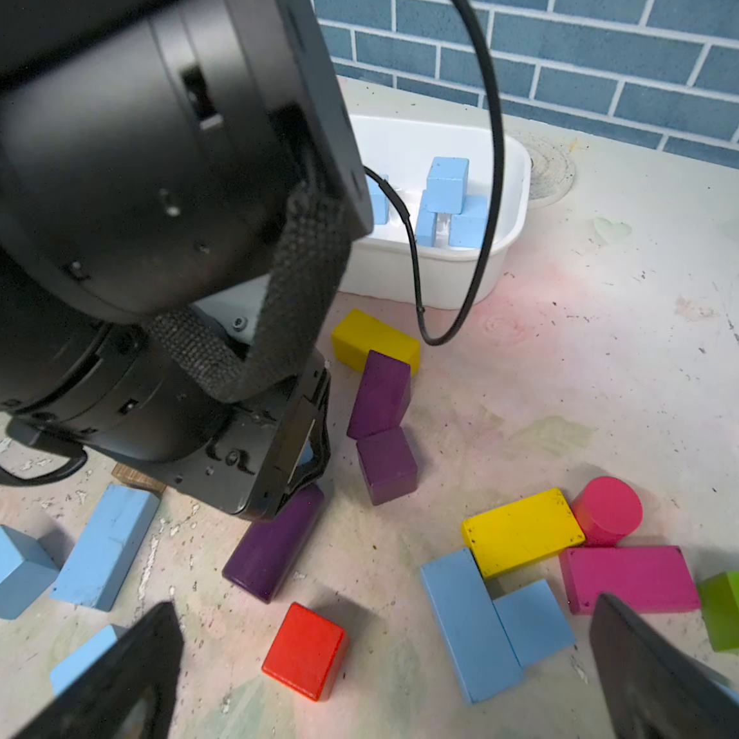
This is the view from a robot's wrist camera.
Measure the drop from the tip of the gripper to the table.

6.0 inches

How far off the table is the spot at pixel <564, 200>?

0.0 inches

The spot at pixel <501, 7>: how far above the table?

3.6 inches

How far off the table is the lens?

10.2 inches

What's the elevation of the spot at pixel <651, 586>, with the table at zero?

0.7 inches

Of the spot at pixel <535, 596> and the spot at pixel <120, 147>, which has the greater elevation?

The spot at pixel <120, 147>

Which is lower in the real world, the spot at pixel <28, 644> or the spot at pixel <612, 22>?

The spot at pixel <28, 644>

